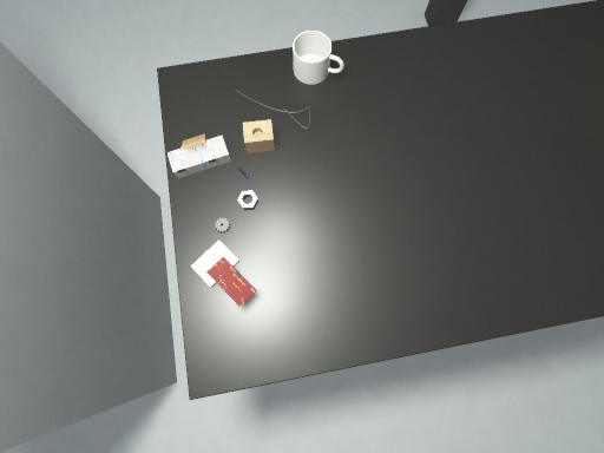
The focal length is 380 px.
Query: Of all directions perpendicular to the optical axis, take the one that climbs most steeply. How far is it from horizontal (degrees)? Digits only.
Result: 16
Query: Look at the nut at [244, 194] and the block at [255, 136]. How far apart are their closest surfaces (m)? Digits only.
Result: 0.10
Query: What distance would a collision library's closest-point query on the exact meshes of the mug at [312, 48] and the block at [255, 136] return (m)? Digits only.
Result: 0.15
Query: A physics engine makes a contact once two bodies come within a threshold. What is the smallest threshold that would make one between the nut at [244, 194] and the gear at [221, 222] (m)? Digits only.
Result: 0.04
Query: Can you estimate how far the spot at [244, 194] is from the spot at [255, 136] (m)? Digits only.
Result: 0.14
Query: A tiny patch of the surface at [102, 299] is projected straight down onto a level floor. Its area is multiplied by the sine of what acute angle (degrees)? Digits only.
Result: 0
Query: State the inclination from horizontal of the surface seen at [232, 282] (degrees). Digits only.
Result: 11
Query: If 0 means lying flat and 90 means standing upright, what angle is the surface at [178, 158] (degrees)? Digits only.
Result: 0
